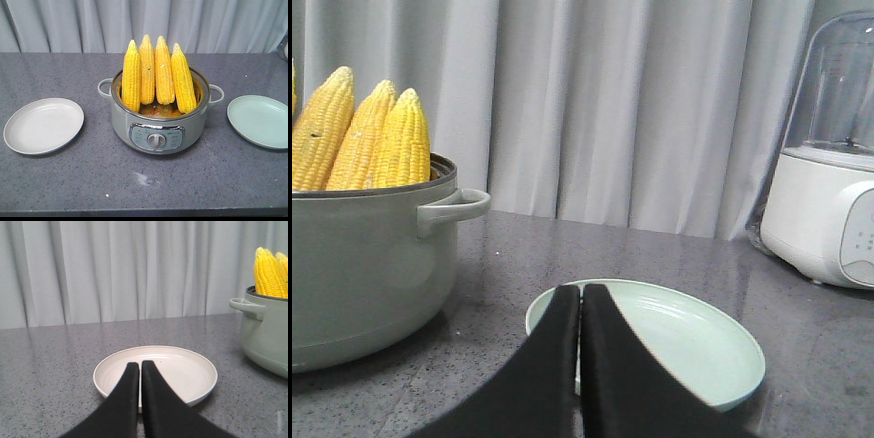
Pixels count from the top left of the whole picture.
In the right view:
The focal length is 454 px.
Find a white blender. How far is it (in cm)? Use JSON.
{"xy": [834, 173], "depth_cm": 59.8}
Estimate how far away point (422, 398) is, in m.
0.312
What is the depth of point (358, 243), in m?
0.294
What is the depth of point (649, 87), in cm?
77.1
